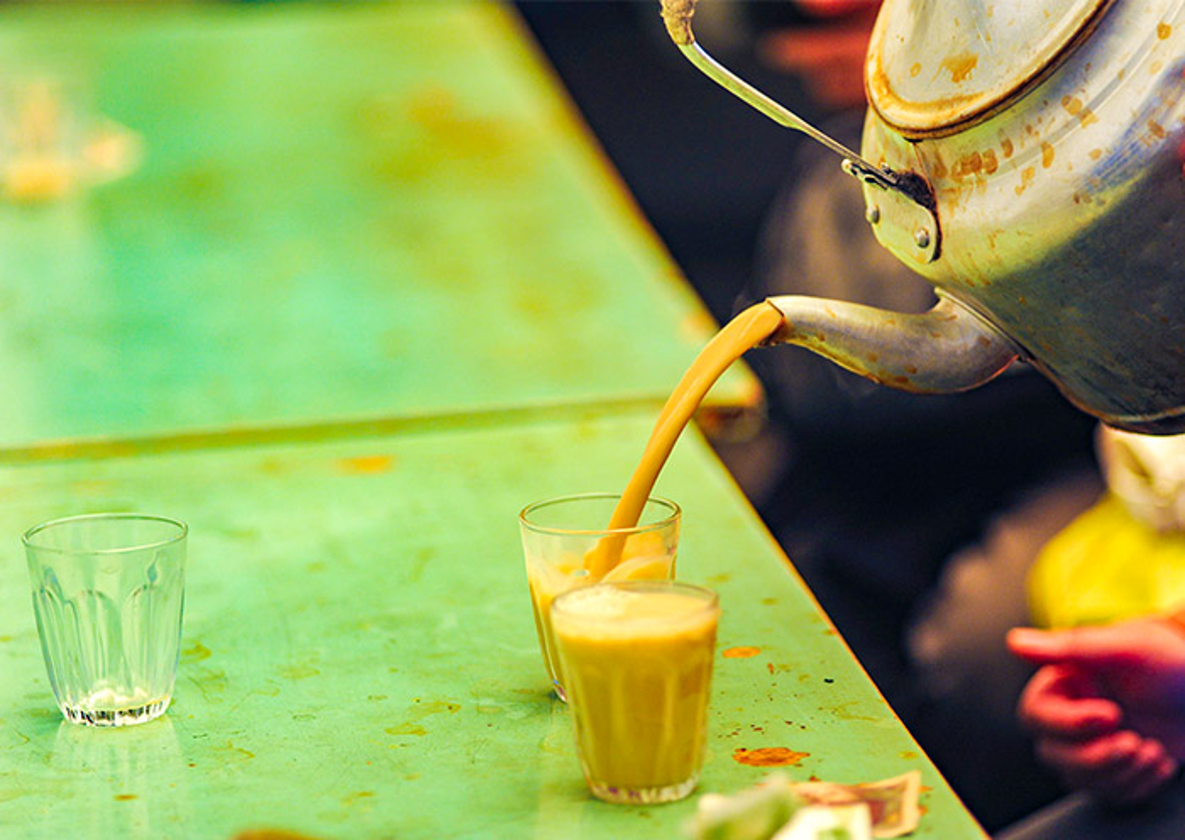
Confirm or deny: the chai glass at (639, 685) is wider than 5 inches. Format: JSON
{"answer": false}

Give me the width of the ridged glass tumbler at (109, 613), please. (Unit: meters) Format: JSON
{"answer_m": 0.058}

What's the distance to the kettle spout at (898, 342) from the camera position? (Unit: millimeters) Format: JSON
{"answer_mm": 919}

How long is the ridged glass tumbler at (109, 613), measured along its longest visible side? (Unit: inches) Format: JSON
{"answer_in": 3.3}

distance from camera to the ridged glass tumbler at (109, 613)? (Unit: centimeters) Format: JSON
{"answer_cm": 89.2}

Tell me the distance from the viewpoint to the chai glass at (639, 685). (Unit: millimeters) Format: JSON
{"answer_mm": 812}

